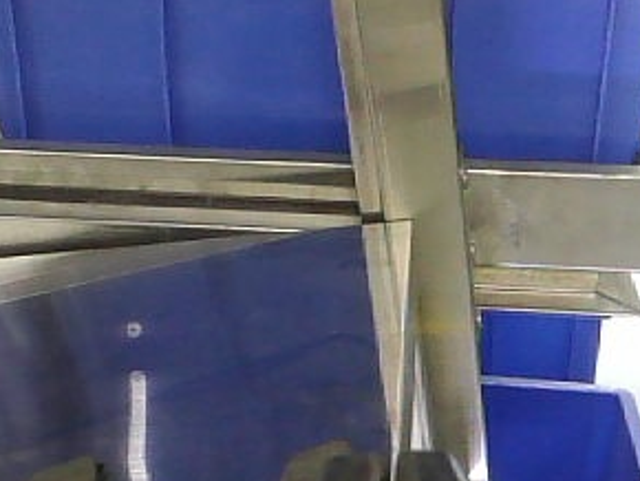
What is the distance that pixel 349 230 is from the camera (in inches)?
26.23

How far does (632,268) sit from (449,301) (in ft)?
0.440

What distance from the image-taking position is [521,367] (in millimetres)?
1331

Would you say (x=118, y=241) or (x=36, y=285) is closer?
(x=36, y=285)

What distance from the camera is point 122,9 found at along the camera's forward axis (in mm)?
731

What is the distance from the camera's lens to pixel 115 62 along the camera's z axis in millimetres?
748

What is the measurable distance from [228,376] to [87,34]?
323 mm

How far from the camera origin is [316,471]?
404 millimetres

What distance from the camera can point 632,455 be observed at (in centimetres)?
116.5

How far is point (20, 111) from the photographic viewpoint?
0.770 m

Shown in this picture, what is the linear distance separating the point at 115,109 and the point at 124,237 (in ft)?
0.344

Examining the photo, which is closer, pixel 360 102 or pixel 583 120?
pixel 360 102

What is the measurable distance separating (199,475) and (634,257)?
1.269 feet

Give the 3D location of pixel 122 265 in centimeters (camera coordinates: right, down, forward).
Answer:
(-11.8, 1.5, 66.2)

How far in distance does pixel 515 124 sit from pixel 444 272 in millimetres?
131

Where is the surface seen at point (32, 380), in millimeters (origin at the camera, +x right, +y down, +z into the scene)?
(-139, 68, 538)

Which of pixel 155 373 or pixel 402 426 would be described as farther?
pixel 155 373

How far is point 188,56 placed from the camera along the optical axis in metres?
0.739

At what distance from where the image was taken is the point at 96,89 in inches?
29.81

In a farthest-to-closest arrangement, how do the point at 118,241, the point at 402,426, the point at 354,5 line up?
the point at 118,241 > the point at 354,5 > the point at 402,426

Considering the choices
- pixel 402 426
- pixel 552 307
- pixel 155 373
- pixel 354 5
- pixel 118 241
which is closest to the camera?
pixel 402 426

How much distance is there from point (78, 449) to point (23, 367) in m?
0.096

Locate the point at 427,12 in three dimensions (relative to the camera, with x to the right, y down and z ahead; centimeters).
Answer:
(6.0, -12.8, 61.2)
